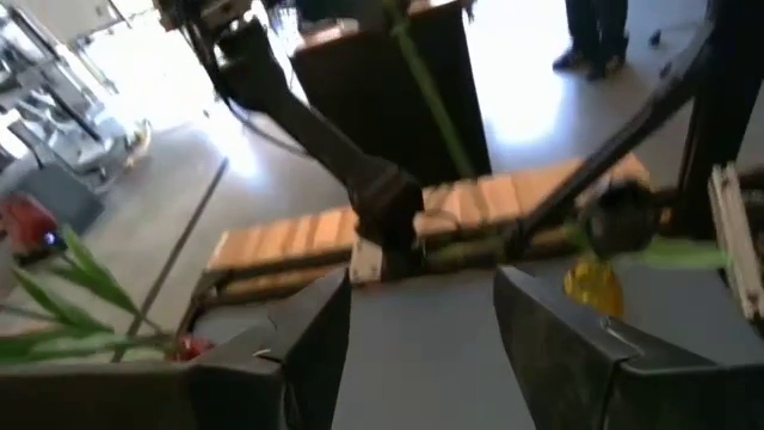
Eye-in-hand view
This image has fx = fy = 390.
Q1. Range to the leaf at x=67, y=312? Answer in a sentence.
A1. It's 0.336 m away.

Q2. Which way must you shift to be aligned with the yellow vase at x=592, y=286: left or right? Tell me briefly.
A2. From what I can see, right.

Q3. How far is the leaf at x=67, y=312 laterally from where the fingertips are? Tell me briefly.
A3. Looks like 0.291 m to the left.

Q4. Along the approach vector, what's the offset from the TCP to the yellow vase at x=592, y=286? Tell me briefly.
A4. Around 0.221 m to go.

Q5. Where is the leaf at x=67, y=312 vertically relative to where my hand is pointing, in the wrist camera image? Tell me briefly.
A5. 0.137 m down in the tool frame.

